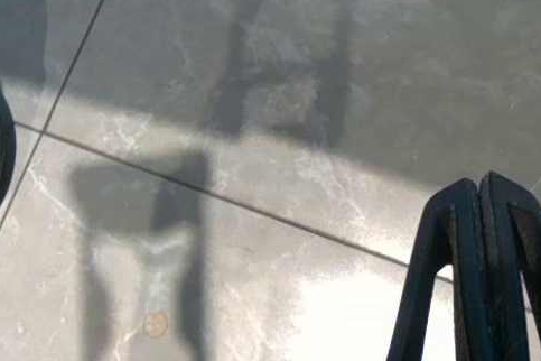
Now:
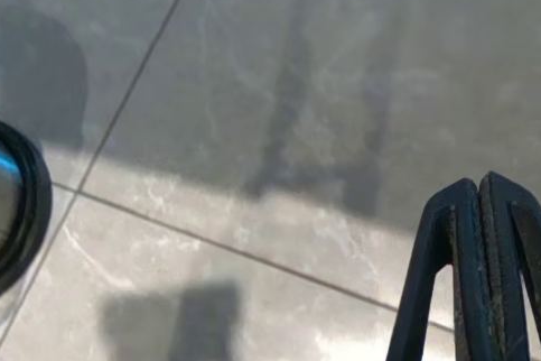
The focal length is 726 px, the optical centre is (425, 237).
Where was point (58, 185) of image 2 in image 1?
[21, 125]
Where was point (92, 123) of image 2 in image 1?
[54, 57]
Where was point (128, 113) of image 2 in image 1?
[92, 45]
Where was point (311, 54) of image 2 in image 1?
out of view
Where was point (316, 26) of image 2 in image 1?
out of view
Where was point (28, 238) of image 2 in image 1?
out of view
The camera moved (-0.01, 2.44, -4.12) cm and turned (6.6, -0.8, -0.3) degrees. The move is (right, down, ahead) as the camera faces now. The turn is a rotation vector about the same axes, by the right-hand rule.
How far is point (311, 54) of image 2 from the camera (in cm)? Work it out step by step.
Match in image 1: out of view, so can't triangulate
Depth by eye ≈ 79.3 cm
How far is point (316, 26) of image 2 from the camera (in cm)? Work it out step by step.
Match in image 1: out of view, so can't triangulate
Depth by eye ≈ 80.1 cm
